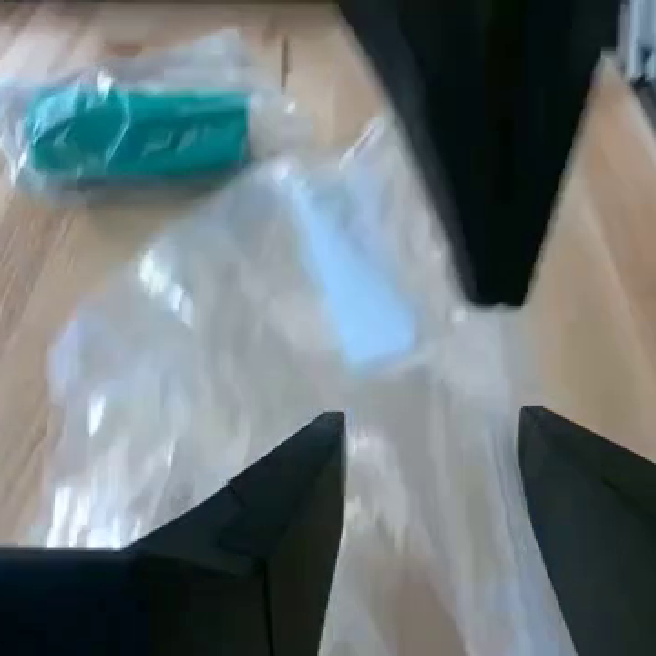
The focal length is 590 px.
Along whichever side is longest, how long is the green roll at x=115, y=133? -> About 0.098 metres.
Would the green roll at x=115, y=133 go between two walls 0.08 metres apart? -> Yes.
